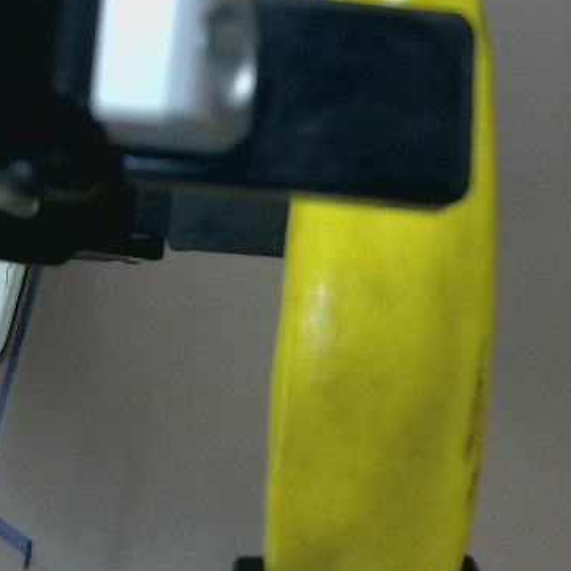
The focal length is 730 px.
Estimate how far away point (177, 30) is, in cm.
7.3
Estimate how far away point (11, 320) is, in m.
0.52
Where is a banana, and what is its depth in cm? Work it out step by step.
Pixel: (388, 298)
Endpoints: (287, 237), (494, 255)
Apparent size = √((494 − 287)² + (255 − 237)²) = 208 px
True size ≈ 3.2 cm
Depth = focal length × true size ÷ apparent size = 730 × 3.2 ÷ 208 = 11.2 cm
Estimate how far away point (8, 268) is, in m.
0.54
